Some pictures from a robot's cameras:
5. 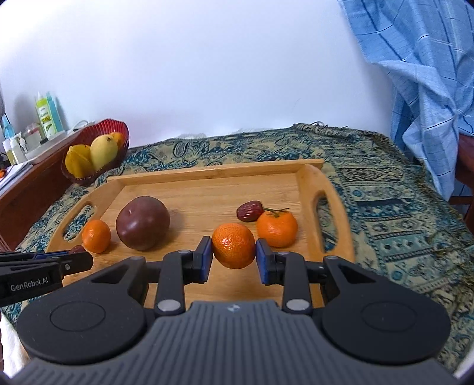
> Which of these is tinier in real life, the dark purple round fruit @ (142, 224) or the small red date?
The small red date.
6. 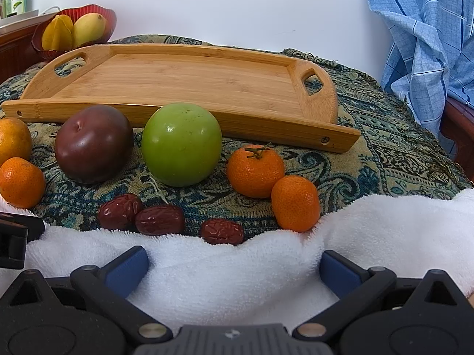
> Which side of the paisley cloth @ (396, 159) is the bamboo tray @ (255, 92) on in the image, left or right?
Left.
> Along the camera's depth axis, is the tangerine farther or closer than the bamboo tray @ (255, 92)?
Closer.
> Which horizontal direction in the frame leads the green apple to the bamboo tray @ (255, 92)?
Right.
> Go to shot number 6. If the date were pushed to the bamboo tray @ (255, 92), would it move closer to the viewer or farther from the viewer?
Farther.
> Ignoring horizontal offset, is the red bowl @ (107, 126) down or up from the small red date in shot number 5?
Up.
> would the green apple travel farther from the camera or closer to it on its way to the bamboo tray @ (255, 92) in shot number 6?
Farther.
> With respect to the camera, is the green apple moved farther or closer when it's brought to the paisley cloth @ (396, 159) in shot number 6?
Farther.
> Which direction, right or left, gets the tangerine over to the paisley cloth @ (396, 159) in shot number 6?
Right.
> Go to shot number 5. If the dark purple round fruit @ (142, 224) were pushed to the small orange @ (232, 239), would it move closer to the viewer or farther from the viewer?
Closer.
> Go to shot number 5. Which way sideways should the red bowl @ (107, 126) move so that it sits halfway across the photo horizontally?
Right.
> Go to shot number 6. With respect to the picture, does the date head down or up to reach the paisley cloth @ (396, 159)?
Up.
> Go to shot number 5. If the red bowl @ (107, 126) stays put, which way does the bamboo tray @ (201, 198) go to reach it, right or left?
Left.
